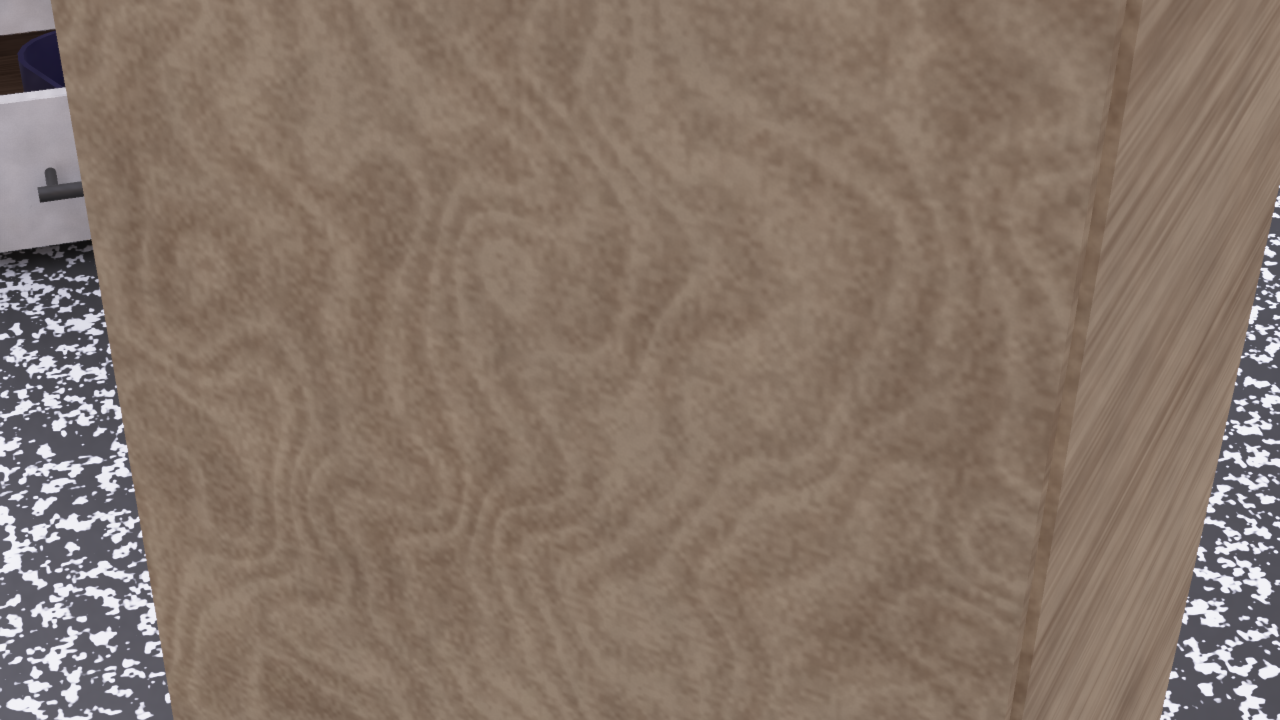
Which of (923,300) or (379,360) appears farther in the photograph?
(379,360)

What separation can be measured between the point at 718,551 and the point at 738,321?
81 mm

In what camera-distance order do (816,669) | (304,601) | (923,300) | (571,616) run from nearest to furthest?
(923,300)
(816,669)
(571,616)
(304,601)

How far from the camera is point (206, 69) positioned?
57.8cm

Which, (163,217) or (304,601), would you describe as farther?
(304,601)

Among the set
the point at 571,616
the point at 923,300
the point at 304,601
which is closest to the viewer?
the point at 923,300

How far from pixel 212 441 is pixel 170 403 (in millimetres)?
19

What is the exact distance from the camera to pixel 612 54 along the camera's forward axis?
50.7 centimetres

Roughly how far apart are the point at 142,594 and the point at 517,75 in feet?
2.362

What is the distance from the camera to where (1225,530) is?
4.008 ft

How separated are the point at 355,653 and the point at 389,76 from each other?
23.0cm

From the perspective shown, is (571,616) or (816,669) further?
(571,616)

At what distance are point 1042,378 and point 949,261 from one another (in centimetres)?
3.8

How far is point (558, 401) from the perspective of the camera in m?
0.579

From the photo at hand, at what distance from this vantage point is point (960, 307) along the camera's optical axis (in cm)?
49.5

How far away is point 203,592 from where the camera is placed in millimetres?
713

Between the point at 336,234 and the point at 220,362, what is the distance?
0.266 ft

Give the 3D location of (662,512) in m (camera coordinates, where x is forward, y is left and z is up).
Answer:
(0.582, -0.007, -0.044)

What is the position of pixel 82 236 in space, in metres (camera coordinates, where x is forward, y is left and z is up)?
(1.447, 0.403, 0.089)

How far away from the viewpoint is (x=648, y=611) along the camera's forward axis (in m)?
0.606

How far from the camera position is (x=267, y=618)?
0.702 metres

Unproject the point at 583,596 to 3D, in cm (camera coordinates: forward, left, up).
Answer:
(61.7, 1.7, -7.3)

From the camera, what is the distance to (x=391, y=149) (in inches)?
22.03
